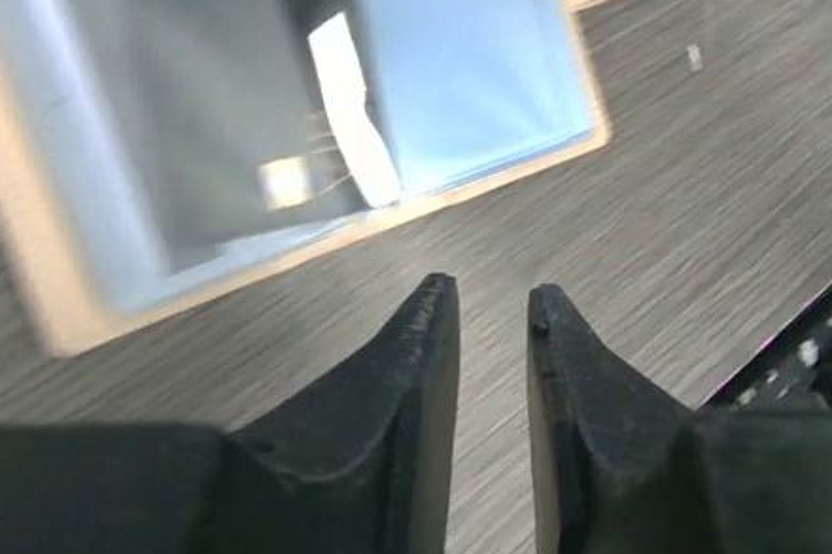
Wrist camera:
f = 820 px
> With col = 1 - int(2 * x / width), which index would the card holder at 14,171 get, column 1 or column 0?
column 1
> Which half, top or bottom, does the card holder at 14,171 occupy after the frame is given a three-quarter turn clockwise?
bottom
